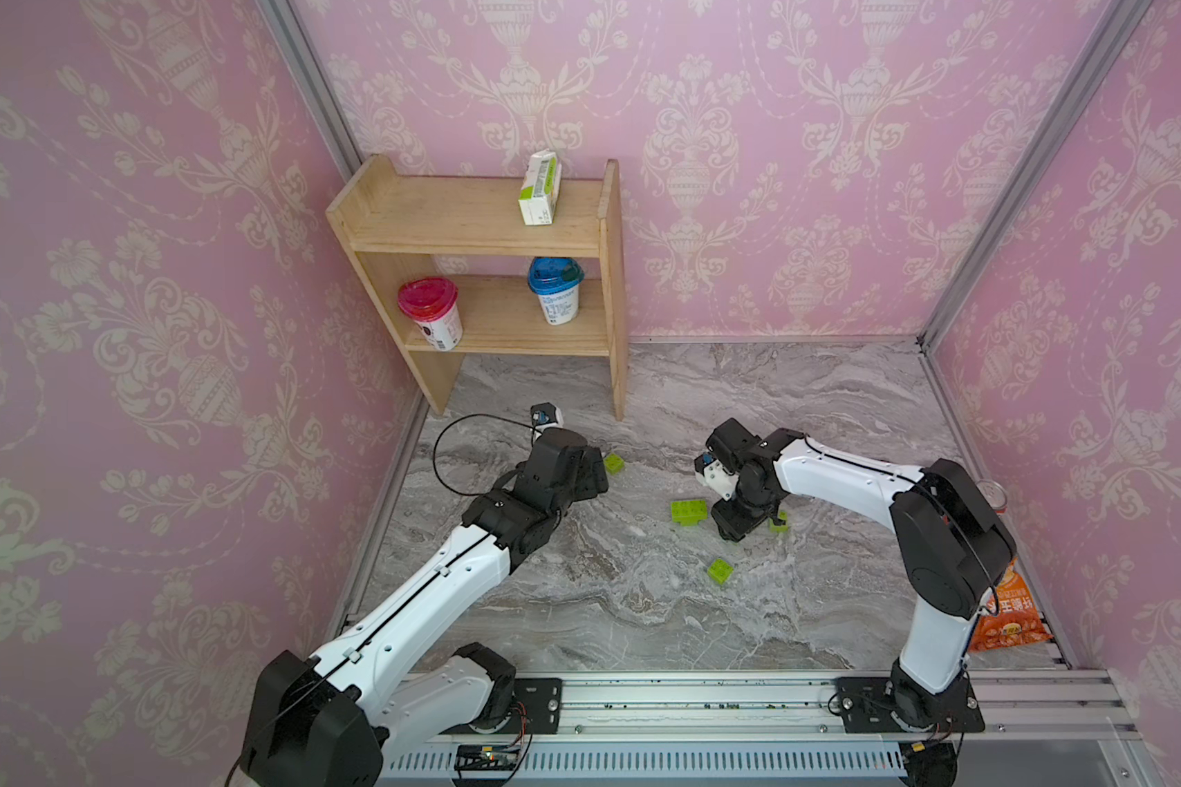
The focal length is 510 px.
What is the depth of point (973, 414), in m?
1.11
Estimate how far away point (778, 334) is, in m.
1.26
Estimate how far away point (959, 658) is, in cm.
59.4
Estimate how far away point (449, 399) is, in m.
1.12
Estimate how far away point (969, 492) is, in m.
0.51
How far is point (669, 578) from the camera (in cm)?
87.6
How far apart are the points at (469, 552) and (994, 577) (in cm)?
52.1
